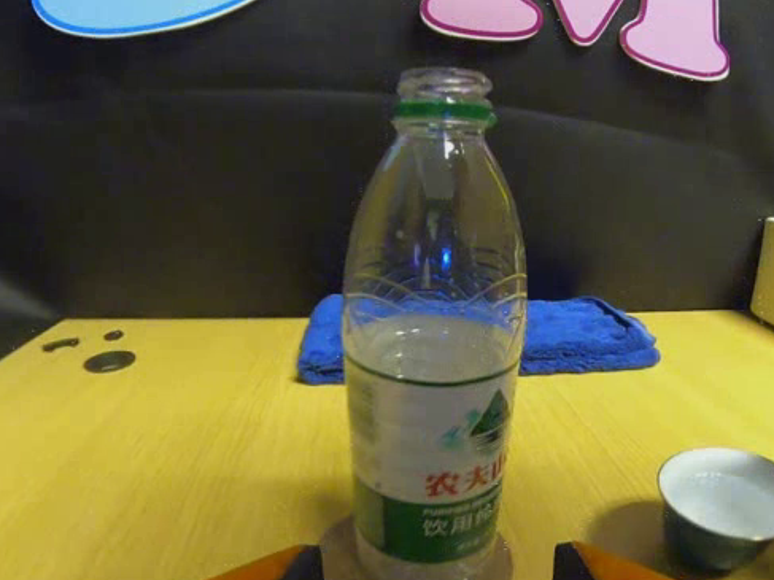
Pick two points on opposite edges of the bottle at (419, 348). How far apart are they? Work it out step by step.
True span ~ 5.7 cm
Endpoints: (343, 344), (522, 355)
Span in pixels = sqrt((522 - 343)**2 + (355 - 344)**2) = 179 px
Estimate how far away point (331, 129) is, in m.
0.44
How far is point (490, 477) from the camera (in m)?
0.18
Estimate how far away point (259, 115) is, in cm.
41.5
